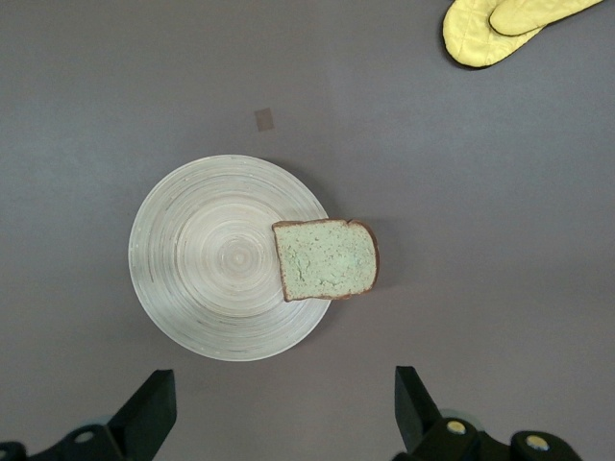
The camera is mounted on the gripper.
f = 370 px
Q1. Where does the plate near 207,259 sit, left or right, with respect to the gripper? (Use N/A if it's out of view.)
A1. left

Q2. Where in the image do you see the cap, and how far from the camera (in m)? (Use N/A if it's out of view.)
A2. N/A

